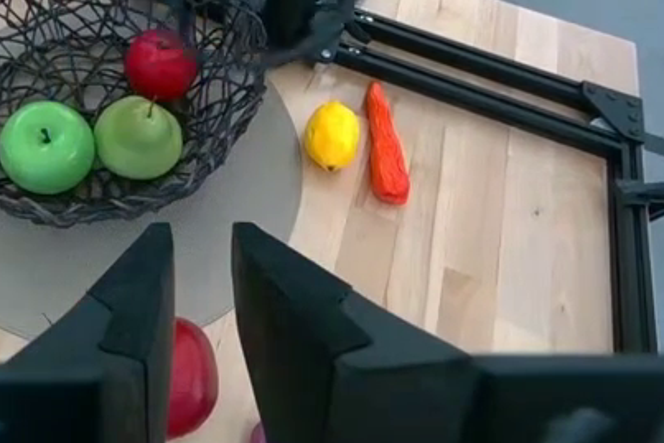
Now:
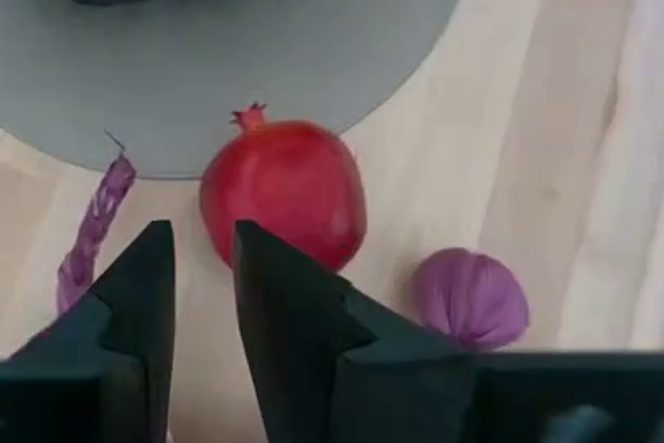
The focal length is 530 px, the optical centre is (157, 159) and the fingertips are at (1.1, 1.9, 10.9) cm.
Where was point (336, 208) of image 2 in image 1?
[196, 383]
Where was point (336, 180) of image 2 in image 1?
[197, 361]
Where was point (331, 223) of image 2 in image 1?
[192, 394]
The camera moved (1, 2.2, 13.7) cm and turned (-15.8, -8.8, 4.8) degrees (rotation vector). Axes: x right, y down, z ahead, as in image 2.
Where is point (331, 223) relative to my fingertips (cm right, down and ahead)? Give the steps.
In image 1: (192, 394)
Lens distortion: small
Corrected for the turn = (192, 394) rotated by (15.8, 8.8, -4.8) degrees = (282, 231)
Disparity in x = 282 - 331 = -49 px
Pixels from centre = 282 - 157 = 125 px
Depth = (focal length * move right - pixels from centre * move ahead) / disparity = (530 * 1 - 125 * 13.7) / (-49) = (530 - 1712.5) / (-49) = -1182.5 / (-49) = 24.1 cm
Right of the camera = (x - centre x) * depth / focal length = (331 - 157) * 24.1 / 530 = 7.9 cm
Down from the camera = (y - centre y) * depth / focal length = (223 - 159) * 24.1 / 530 = 2.9 cm
Offset = (right, down, depth) - fingertips = (7.9, 2.9, 24.1) - (1.1, 1.9, 10.9) = (6.8, 1.0, 13.2) cm
Is that point where the fingertips would close? no
